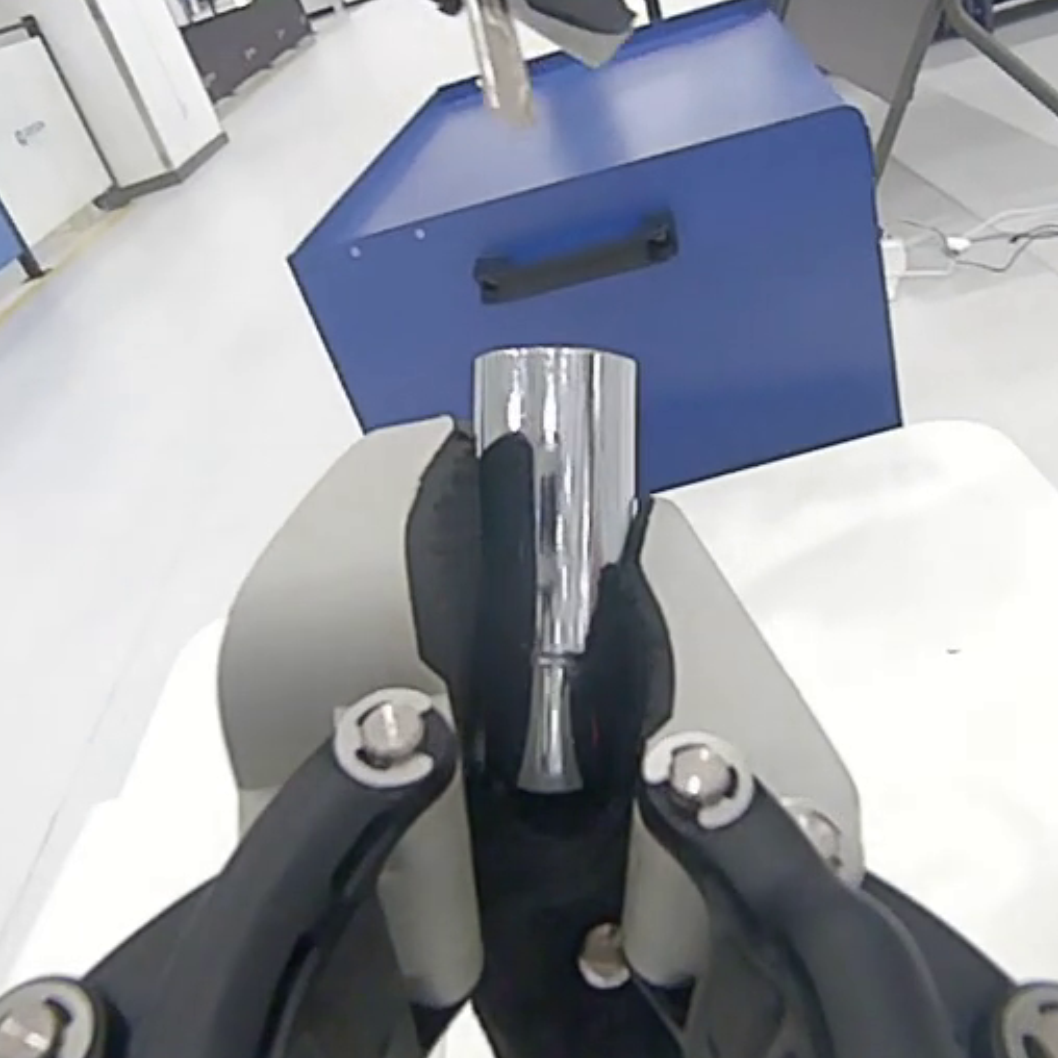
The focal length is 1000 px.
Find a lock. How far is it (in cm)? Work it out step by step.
Location: (555, 494)
Opposite edges: (555, 348), (555, 792)
Size in pixels = 792 - 348 = 444 px
Real size ≈ 5.3 cm
Distance = focal length × real size / size in pixels = 1000 × 5.3 / 444 = 11.9 cm
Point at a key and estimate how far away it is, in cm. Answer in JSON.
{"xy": [500, 65], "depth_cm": 13.8}
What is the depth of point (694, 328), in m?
0.711
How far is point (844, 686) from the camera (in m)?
0.518
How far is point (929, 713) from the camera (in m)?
0.485
